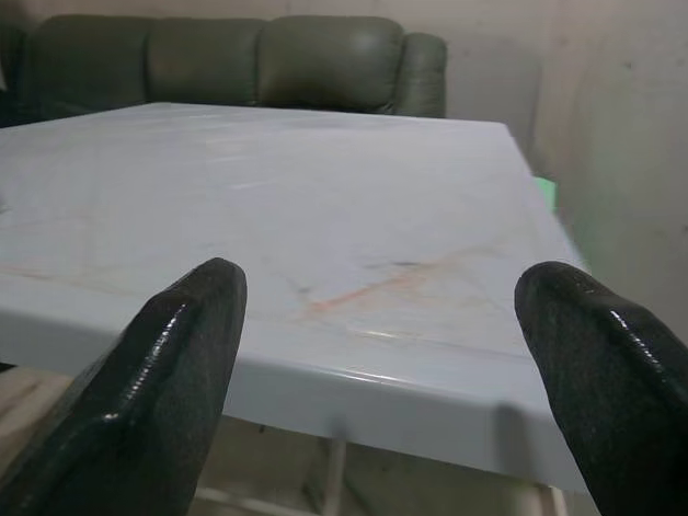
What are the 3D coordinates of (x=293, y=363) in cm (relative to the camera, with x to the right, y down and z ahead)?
(-2.3, 4.7, 19.9)

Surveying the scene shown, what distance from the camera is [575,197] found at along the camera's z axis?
103.3cm

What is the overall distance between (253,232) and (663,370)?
0.961ft

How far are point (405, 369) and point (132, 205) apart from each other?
29.0 centimetres

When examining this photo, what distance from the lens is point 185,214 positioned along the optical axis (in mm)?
362

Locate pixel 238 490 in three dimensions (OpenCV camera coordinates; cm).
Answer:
(-21.7, 47.8, 91.7)

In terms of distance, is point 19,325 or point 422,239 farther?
point 422,239

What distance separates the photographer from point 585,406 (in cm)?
7.6

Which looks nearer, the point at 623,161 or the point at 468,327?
the point at 468,327

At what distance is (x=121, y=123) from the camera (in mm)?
754

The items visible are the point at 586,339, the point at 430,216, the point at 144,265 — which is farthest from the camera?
the point at 430,216

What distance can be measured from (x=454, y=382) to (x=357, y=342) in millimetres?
49

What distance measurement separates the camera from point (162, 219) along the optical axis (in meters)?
0.35

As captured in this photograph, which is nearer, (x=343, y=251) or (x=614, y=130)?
(x=343, y=251)

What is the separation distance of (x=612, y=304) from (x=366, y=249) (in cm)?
23.9

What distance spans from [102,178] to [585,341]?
0.48 m

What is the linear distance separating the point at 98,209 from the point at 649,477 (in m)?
0.40

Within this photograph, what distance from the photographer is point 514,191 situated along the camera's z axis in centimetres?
45.3

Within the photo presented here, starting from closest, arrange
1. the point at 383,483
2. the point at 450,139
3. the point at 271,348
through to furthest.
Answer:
the point at 271,348, the point at 450,139, the point at 383,483

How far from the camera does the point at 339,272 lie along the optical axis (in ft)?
0.91

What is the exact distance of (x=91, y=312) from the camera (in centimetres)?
22.8

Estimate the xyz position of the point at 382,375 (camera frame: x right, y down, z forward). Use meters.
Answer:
(0.017, 0.050, 0.191)

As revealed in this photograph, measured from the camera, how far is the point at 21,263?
0.28 m
